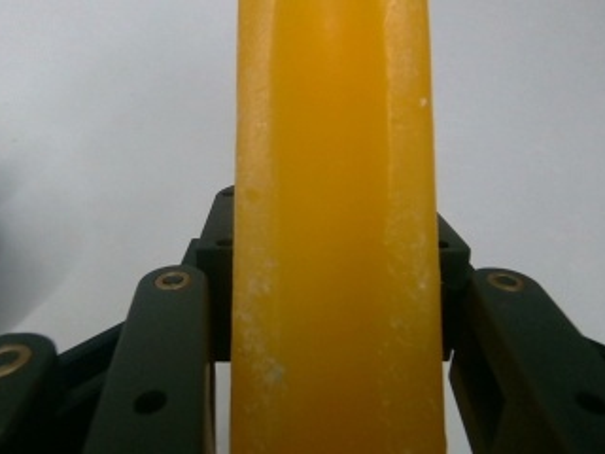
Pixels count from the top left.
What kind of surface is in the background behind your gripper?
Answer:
A plain, pale grey surface
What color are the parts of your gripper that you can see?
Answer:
Mostly black or dark grey
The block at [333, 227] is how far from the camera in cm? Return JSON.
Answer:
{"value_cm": 7.0}
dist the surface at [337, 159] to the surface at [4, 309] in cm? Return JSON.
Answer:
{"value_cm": 19.4}
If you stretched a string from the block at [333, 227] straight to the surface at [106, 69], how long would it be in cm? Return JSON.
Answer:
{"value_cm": 20.9}
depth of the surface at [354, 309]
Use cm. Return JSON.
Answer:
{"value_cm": 6.9}
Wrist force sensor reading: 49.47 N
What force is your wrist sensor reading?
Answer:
My wrist force sensor reads 49.47 N.
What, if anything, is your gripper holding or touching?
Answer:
I can't tell for sure, but a long yellow-orange object is right in front of my gripper and may be held in it.
